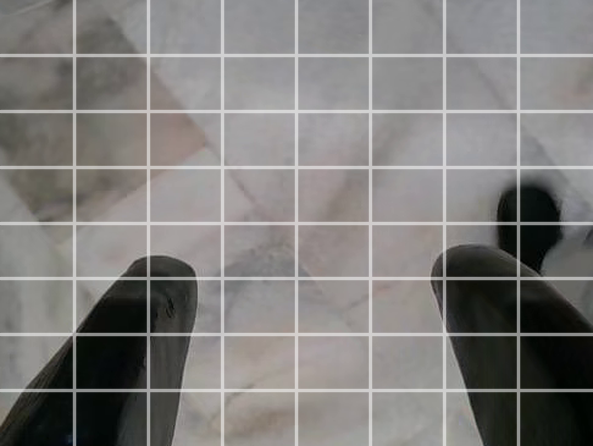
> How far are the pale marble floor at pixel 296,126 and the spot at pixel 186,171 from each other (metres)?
Roughly 0.17 meters
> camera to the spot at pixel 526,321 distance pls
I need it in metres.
Roughly 0.07 meters
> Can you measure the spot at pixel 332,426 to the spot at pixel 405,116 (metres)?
Roughly 0.42 meters
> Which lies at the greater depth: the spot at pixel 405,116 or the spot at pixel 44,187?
The spot at pixel 44,187
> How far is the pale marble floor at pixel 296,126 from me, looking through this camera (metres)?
Roughly 0.65 meters
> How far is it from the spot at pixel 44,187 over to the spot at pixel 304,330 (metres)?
Roughly 0.45 meters
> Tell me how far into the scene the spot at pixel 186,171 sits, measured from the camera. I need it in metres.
Roughly 0.69 meters
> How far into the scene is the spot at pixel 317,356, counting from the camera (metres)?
Roughly 0.66 meters
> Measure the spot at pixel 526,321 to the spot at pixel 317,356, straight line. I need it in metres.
Roughly 0.62 meters
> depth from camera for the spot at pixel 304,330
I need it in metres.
Roughly 0.66 meters
